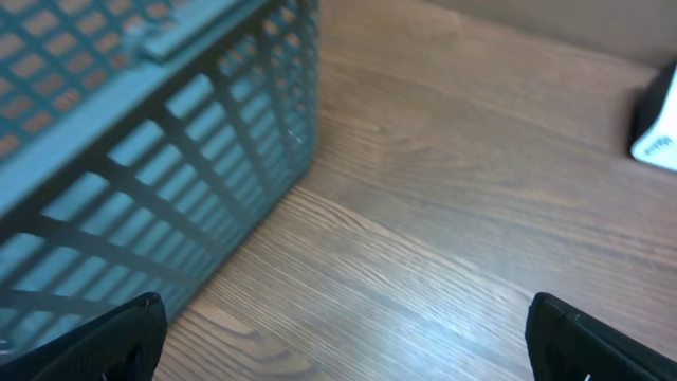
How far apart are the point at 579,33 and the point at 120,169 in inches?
23.39

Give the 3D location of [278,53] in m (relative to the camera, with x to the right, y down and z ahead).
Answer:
(-0.039, -0.089, 0.221)

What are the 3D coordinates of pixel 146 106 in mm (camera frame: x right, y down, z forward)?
(-81, -36, 144)

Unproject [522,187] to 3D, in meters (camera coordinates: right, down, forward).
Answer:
(0.215, -0.004, 0.403)

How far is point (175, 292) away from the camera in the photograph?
0.295 m

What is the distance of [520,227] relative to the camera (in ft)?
1.254

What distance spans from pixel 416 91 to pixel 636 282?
0.330m

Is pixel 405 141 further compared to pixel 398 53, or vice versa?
pixel 398 53

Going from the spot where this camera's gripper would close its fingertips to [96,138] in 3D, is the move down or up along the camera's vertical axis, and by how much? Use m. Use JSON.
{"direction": "up", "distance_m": 0.054}

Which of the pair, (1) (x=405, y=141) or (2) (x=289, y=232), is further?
(1) (x=405, y=141)

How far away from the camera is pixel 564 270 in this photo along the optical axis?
14.13 inches

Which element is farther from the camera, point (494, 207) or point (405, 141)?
point (405, 141)

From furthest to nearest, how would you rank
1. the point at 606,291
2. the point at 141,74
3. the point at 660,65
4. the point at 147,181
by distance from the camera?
the point at 660,65 → the point at 606,291 → the point at 147,181 → the point at 141,74

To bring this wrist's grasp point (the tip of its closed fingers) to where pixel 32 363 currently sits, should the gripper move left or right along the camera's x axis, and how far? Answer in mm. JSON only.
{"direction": "left", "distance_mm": 53}

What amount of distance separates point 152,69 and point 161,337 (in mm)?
104

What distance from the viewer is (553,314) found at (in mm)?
79

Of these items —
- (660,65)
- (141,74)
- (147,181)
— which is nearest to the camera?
(141,74)

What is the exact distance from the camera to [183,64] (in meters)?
0.145

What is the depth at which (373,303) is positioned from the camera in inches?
14.00

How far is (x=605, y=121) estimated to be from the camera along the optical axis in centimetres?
43.7

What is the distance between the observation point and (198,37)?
5.68 inches

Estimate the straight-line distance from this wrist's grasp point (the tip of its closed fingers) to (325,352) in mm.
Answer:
274

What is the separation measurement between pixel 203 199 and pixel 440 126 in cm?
31.7

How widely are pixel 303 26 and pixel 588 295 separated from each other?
372 millimetres

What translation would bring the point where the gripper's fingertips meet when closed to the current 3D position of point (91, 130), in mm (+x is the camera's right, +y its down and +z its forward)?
(-94, -57, 35)

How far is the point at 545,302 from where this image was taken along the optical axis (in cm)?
8.3

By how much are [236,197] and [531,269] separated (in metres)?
0.309
